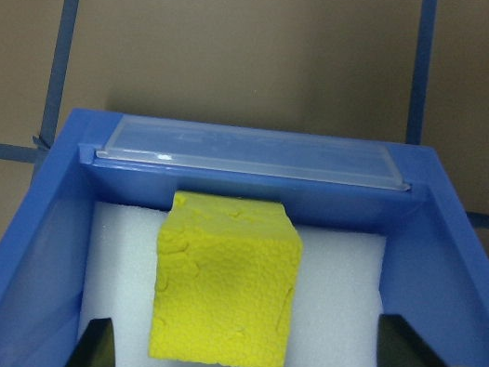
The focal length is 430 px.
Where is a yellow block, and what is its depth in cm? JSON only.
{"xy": [224, 293], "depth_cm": 17.8}
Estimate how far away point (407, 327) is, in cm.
12.9
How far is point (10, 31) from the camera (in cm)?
28.6
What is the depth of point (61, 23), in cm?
28.7
